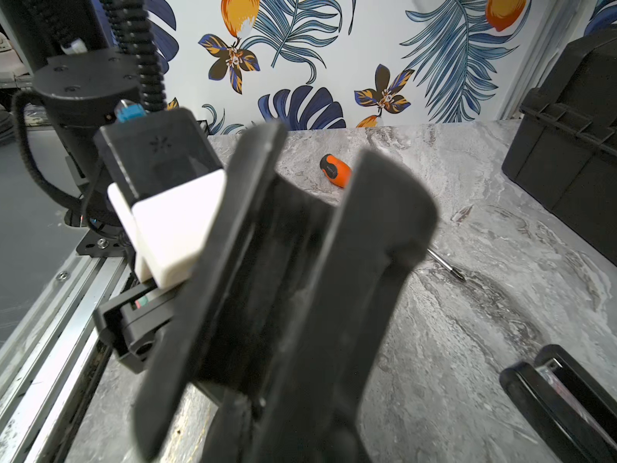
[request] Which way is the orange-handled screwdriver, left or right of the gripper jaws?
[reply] right
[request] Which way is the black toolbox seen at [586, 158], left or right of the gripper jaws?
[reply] right
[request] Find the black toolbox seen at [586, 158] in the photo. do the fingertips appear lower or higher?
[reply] lower
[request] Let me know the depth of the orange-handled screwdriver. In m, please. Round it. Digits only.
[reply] 0.42
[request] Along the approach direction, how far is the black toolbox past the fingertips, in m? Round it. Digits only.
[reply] 0.24
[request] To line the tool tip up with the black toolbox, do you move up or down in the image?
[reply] up
